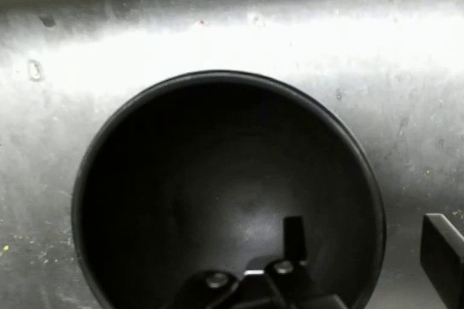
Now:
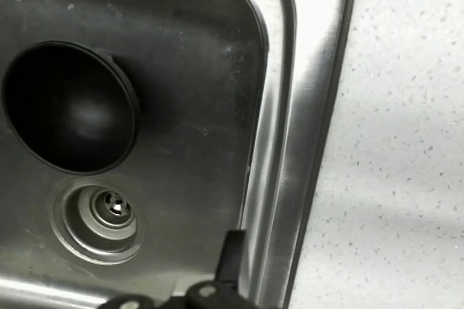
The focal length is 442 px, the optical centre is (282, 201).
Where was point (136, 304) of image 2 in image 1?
on the gripper
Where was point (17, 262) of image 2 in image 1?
out of view
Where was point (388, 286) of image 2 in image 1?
out of view
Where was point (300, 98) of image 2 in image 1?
out of view
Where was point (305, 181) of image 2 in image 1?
out of view
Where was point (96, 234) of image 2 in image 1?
out of view
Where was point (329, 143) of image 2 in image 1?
out of view
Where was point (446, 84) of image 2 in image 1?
out of view
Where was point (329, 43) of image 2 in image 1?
out of view
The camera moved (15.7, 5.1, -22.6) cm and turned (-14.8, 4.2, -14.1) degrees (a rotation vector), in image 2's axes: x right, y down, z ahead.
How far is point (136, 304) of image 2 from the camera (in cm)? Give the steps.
In image 1: it moves with the camera, so can't triangulate
Depth by eye ≈ 10.9 cm
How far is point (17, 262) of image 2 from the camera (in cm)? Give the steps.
In image 1: out of view, so can't triangulate
Depth by eye ≈ 53.5 cm
